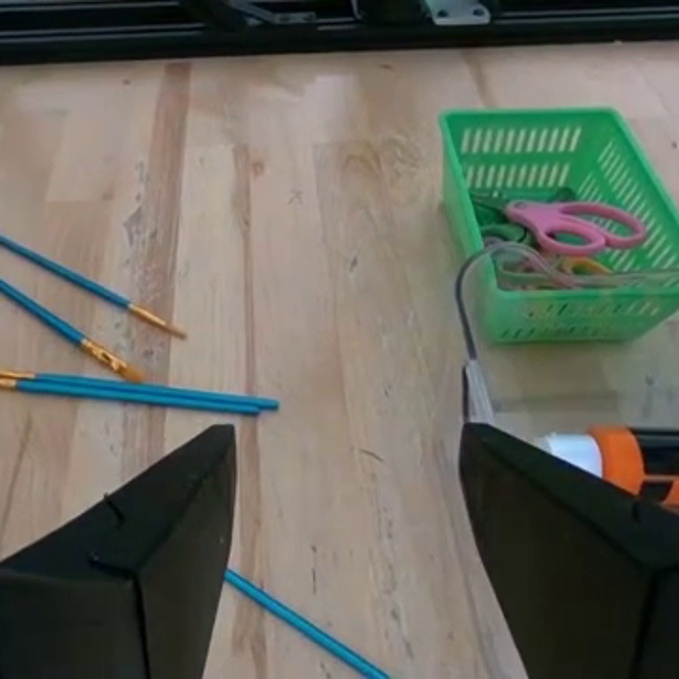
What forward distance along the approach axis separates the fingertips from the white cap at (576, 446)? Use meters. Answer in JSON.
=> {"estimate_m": 0.139}
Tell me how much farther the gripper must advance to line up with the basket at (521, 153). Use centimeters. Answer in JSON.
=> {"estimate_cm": 31.7}
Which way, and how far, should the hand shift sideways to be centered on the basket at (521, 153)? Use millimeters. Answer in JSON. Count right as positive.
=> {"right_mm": 141}
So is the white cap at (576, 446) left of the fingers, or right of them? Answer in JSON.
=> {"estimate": "right"}
